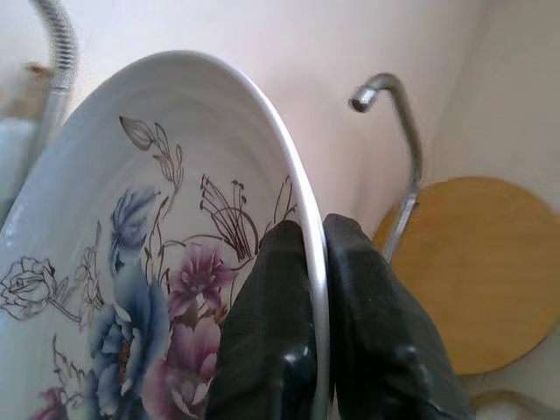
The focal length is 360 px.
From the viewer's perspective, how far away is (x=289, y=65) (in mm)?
494

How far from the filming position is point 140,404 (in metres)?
0.13

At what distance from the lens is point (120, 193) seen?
0.559 feet

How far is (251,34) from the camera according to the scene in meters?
0.46

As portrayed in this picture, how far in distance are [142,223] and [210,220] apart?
4.1 centimetres

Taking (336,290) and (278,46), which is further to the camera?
(278,46)

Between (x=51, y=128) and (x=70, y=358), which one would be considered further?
(x=51, y=128)

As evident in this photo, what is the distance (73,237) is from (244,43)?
364 mm

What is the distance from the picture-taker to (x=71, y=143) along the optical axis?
174mm

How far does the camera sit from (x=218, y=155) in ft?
0.44

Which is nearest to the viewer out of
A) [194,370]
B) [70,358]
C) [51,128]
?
[194,370]

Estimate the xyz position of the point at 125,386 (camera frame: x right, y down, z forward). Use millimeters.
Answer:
(-60, 70, 137)

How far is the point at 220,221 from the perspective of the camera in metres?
0.13

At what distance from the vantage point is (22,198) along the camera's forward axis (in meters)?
0.18

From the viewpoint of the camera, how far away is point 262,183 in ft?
0.38

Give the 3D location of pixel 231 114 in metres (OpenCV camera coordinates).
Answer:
(-0.017, -0.031, 0.121)

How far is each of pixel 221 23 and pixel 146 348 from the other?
0.42 m

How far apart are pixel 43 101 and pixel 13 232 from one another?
13.3 cm

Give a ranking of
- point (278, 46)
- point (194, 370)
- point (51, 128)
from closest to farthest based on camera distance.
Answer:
point (194, 370) → point (51, 128) → point (278, 46)

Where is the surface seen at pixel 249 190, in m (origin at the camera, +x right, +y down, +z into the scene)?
(-0.010, -0.005, 0.122)

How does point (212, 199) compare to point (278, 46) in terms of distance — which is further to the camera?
point (278, 46)

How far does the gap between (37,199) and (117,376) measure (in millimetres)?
101
